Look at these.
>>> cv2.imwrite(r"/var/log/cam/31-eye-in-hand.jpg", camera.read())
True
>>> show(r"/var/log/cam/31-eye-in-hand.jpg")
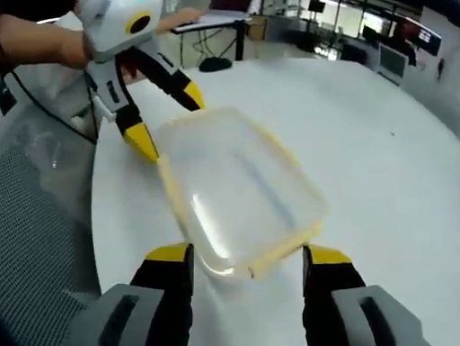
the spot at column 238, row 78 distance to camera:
45cm
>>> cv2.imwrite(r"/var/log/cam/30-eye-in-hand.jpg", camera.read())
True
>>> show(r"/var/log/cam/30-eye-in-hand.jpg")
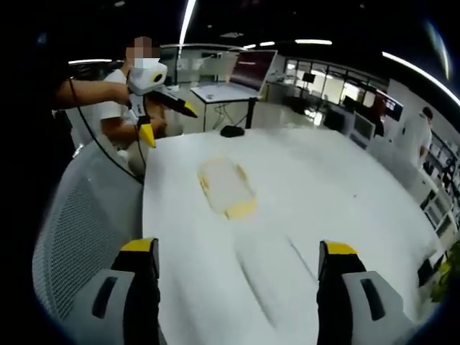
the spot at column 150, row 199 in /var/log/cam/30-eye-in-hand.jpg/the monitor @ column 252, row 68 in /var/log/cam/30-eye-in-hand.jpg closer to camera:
The spot at column 150, row 199 in /var/log/cam/30-eye-in-hand.jpg
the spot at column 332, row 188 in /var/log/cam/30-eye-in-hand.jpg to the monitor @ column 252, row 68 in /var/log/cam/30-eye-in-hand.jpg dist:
66cm
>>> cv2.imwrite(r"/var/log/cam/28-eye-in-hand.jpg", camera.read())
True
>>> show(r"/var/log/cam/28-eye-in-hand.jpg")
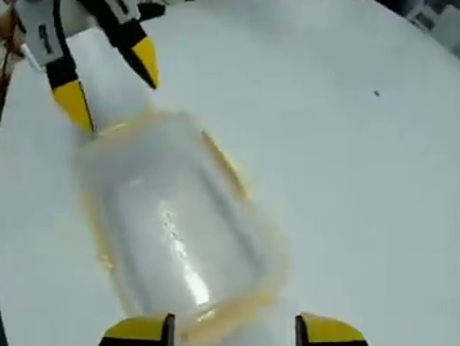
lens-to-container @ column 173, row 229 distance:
25cm
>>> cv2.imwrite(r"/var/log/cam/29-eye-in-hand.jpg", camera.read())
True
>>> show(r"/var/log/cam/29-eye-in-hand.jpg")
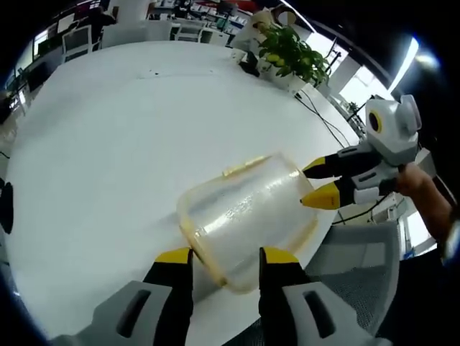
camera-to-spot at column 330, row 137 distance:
58cm
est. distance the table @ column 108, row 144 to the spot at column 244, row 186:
22cm
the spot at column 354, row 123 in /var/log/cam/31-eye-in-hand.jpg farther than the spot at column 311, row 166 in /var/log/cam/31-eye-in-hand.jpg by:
8cm
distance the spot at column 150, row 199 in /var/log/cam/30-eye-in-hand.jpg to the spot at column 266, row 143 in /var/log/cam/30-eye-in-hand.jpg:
45cm
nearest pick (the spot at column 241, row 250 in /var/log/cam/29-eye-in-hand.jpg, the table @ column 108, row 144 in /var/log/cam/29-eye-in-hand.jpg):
The spot at column 241, row 250 in /var/log/cam/29-eye-in-hand.jpg
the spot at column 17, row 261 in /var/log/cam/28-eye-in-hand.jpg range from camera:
21cm
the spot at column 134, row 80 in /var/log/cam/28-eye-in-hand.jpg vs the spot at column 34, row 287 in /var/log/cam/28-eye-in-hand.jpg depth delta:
18cm
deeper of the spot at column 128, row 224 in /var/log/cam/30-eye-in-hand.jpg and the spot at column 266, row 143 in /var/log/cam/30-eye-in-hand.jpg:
The spot at column 266, row 143 in /var/log/cam/30-eye-in-hand.jpg
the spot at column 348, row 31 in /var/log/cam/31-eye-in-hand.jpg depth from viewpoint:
292cm
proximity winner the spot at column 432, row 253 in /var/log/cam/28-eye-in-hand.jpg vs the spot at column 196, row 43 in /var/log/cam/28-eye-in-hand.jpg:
The spot at column 432, row 253 in /var/log/cam/28-eye-in-hand.jpg
